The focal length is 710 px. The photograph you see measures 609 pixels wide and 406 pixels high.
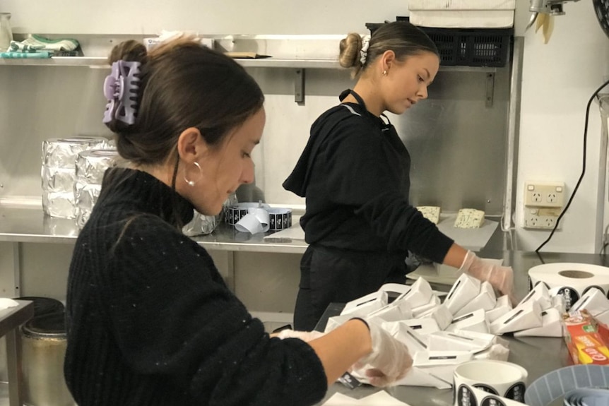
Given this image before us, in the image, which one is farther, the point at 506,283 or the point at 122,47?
the point at 506,283

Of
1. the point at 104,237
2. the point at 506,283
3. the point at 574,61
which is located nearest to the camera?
the point at 104,237

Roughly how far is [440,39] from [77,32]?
1352 millimetres

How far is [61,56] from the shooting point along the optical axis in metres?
2.49

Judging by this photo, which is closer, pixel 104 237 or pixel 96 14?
pixel 104 237

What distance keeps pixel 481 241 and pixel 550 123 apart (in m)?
0.53

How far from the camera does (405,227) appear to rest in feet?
5.08

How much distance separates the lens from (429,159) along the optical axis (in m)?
2.56

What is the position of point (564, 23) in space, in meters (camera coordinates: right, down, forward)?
(0.86, -0.59, 2.34)

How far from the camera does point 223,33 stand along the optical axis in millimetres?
2596

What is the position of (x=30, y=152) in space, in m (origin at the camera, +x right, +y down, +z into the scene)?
(-1.08, -0.20, 2.78)

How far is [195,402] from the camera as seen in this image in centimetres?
83

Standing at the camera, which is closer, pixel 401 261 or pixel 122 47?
pixel 122 47

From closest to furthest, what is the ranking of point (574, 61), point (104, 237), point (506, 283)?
point (104, 237), point (506, 283), point (574, 61)

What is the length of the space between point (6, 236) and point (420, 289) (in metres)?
1.56

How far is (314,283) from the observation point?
1.73 meters

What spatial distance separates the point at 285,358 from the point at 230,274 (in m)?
1.91

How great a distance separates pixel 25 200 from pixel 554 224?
1996 millimetres

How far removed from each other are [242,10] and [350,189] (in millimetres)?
1249

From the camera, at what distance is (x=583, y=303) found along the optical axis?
128cm

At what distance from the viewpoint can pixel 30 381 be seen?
258cm

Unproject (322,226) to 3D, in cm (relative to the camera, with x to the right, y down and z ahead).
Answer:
(4, 6, 170)

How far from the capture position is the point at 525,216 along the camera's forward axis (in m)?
2.44
